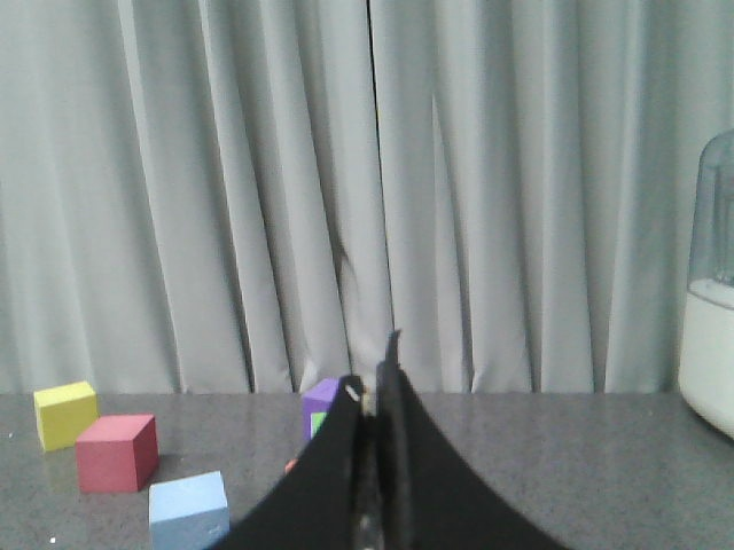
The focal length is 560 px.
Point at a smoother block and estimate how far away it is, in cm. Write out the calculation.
Location: (67, 411)
Opposite edges: (61, 387), (73, 444)
Size in the image = √((73 − 61)² + (444 − 387)²) = 58 px
True size ≈ 7.2 cm
Depth = focal length × true size ÷ size in the image = 560 × 7.2 ÷ 58 = 69.5 cm
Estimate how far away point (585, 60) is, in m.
0.74
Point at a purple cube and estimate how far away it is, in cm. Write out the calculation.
Location: (317, 400)
Opposite edges: (302, 431), (326, 378)
Size in the image = √((326 − 302)² + (431 − 378)²) = 58 px
True size ≈ 7.0 cm
Depth = focal length × true size ÷ size in the image = 560 × 7.0 ÷ 58 = 67.6 cm
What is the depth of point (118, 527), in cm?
53.4
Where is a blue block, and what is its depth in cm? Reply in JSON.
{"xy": [189, 510], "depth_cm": 45.8}
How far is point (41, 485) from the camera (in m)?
0.61
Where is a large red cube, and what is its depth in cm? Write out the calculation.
Location: (118, 447)
Opposite edges: (115, 415), (118, 491)
Size in the image = √((118 − 115)² + (491 − 415)²) = 76 px
True size ≈ 8.2 cm
Depth = focal length × true size ÷ size in the image = 560 × 8.2 ÷ 76 = 60.4 cm
